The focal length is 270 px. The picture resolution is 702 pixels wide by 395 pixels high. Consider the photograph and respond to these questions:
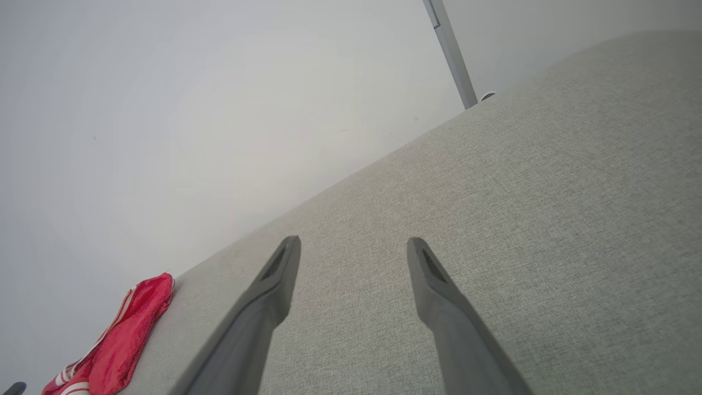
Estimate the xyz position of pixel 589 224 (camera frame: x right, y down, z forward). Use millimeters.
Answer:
(160, 5, 178)

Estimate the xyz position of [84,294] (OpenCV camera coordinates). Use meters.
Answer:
(-0.952, 0.280, 0.929)

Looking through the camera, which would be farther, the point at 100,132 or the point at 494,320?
the point at 100,132

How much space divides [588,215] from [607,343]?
0.09 m

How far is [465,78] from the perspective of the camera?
1.948 ft

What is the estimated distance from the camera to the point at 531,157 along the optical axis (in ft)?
0.81

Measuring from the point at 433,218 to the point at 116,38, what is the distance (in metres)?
0.73

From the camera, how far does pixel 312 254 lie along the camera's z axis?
334 mm

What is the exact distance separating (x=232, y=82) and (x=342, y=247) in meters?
0.48

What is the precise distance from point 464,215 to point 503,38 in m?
0.53

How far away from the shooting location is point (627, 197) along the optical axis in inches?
6.92

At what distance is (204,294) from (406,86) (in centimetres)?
55.6

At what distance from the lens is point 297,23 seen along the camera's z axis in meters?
0.52

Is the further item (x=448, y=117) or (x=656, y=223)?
(x=448, y=117)

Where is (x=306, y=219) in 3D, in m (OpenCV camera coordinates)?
(-0.071, 0.003, 0.427)

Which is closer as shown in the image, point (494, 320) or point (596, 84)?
point (494, 320)

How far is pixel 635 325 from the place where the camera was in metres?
0.13

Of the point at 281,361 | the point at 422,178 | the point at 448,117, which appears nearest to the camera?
the point at 281,361

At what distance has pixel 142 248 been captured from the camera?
0.81 metres

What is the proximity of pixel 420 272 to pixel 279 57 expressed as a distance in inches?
23.55

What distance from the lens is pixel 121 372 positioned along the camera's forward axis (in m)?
0.38

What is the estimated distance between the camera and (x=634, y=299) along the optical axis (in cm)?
13.9

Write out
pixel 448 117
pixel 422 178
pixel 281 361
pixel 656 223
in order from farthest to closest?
pixel 448 117 > pixel 422 178 > pixel 281 361 > pixel 656 223
